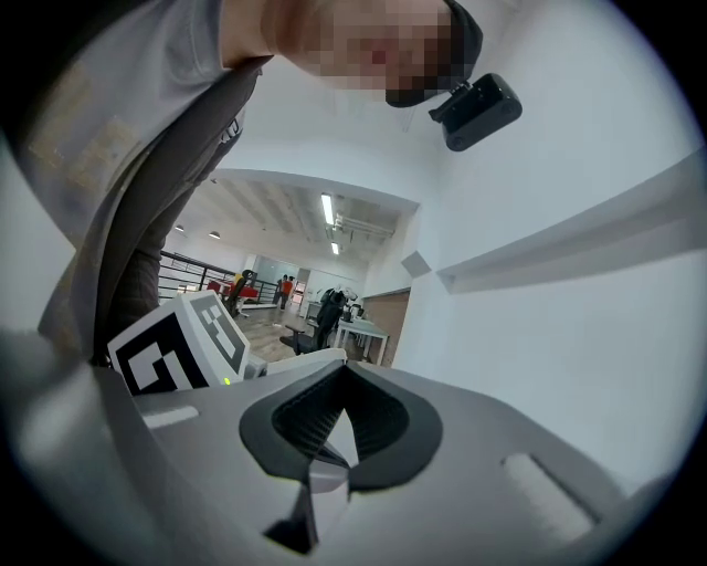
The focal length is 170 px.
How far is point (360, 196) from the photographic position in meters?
1.003

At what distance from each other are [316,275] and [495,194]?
3421 millimetres

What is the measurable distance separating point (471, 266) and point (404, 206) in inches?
22.91

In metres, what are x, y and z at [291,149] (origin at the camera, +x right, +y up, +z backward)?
(-0.433, 0.930, -0.965)

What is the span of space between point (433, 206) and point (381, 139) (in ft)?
1.966

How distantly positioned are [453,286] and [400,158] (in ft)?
2.810

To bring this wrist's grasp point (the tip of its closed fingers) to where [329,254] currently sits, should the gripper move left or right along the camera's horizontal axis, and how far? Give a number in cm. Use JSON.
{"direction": "left", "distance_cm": 47.5}

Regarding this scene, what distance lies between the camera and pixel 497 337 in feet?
1.330

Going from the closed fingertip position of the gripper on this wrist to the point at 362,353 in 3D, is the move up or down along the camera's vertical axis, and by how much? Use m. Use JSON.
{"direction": "down", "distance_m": 1.030}

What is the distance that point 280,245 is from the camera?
3464mm

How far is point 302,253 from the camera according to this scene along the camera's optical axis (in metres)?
3.517

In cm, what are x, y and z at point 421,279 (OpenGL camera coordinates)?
(40.1, 0.5, -91.0)

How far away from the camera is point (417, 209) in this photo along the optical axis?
0.937 meters

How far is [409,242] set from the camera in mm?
956

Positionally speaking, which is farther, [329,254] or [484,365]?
[329,254]

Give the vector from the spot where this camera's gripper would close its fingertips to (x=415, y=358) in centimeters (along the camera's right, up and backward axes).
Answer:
(32.0, -33.1, -62.8)

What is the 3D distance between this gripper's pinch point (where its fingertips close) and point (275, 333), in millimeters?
2689

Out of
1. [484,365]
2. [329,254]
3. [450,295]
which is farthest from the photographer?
[329,254]

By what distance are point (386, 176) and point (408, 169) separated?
156 mm

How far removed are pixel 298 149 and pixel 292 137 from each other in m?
0.162

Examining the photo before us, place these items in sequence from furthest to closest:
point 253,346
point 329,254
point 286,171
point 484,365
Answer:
1. point 329,254
2. point 253,346
3. point 286,171
4. point 484,365

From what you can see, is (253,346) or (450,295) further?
(253,346)

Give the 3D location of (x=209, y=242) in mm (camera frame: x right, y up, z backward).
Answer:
(-3306, 868, -3105)

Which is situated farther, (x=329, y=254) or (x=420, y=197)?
(x=329, y=254)

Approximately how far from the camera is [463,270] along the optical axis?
62.8 centimetres

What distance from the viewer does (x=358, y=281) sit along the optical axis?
3591mm

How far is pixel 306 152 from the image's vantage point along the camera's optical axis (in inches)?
37.76
